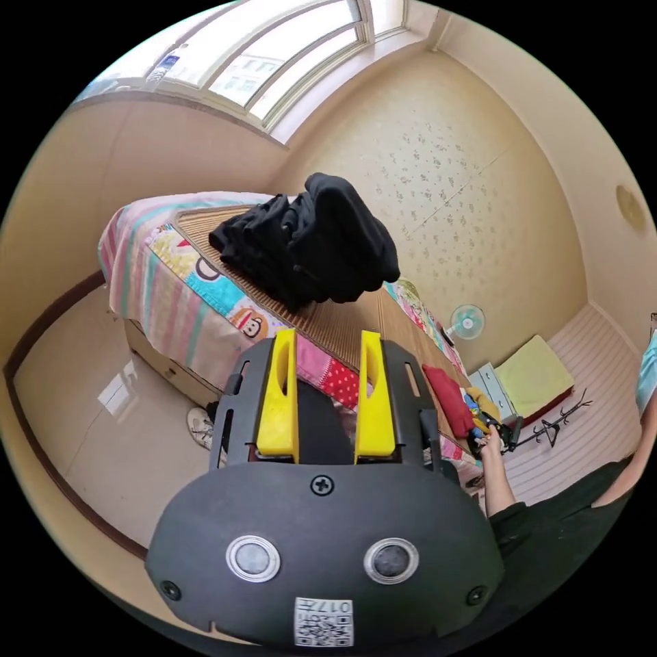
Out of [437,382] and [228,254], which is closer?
[228,254]

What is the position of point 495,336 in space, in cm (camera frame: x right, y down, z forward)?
(264.2, 0.8, 246.8)

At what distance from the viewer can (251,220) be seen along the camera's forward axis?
0.392 metres

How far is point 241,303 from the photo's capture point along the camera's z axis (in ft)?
1.459

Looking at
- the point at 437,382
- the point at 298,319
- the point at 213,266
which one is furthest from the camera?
the point at 437,382

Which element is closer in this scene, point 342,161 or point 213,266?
point 213,266

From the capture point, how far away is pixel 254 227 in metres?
0.348

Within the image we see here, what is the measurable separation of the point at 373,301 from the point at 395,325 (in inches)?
8.21

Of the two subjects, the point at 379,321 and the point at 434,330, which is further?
the point at 434,330

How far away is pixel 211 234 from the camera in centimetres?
42.1

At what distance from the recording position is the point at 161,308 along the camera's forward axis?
367mm

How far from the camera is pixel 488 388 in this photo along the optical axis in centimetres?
248.9

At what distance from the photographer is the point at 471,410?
102.1 cm

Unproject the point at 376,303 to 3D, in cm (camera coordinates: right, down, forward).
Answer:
(28.0, -20.6, 119.7)

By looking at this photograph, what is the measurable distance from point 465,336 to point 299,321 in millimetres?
2467

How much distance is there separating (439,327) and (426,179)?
1906mm

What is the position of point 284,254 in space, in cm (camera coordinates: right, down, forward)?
(-11.1, -18.6, 41.3)

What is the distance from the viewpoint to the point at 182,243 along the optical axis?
37.1cm

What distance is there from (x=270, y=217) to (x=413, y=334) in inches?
50.68

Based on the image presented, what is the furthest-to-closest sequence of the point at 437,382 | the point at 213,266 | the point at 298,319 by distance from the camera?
1. the point at 437,382
2. the point at 298,319
3. the point at 213,266

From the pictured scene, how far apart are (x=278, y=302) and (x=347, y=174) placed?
2.260 m

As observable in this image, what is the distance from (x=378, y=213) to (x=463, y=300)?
1648mm

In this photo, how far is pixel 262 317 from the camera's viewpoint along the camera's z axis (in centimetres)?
47.4
